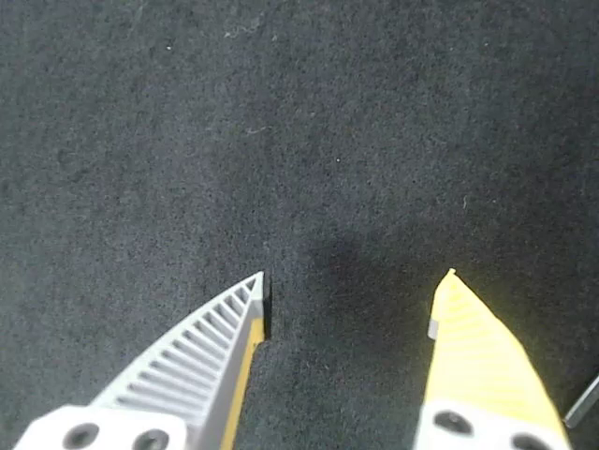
- point x=475, y=314 depth from viewpoint: 3.8in
- range point x=440, y=87 to point x=584, y=374: 4.3in
- distance camera to point x=45, y=173: 6.4in
- range point x=519, y=82 to point x=60, y=237: 6.9in
